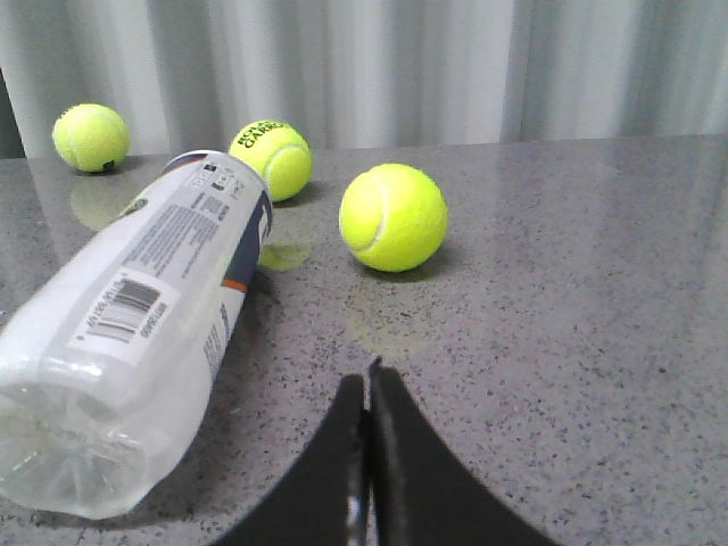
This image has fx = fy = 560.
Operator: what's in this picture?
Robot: A white container with a dark band lies on a speckled stone-like surface near three yellow-green balls, with a dark gripper tip at the bottom and a grey ridged backdrop behind.
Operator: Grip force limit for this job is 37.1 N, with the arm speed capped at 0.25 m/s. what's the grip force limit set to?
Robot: The grip force limit is 37.1 N.
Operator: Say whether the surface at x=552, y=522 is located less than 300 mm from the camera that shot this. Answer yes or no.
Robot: yes
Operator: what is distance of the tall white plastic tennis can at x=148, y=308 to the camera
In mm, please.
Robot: 197 mm
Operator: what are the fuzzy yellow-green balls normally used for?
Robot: They're for playing tennis.
